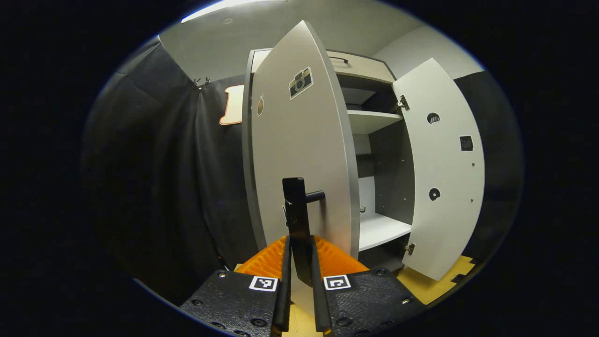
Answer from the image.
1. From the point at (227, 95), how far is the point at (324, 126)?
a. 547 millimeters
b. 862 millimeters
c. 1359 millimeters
b
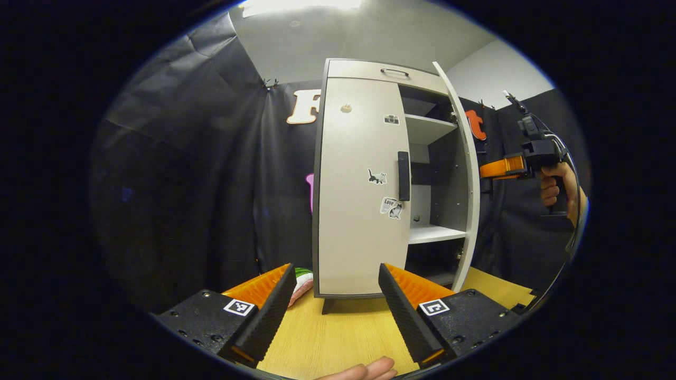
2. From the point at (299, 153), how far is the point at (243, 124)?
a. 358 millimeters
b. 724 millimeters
a
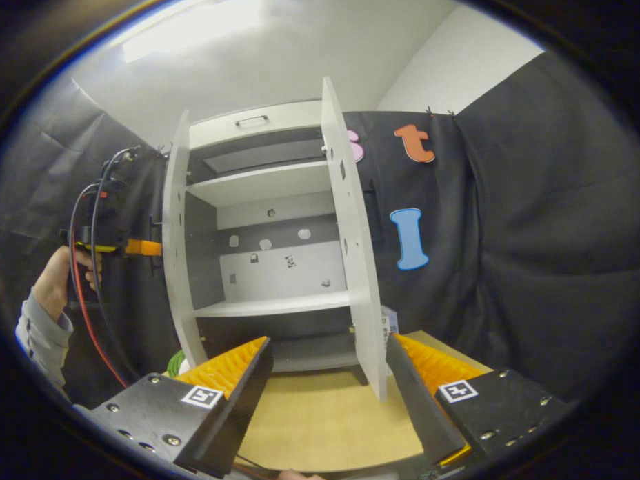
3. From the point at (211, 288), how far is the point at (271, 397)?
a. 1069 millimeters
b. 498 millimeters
b
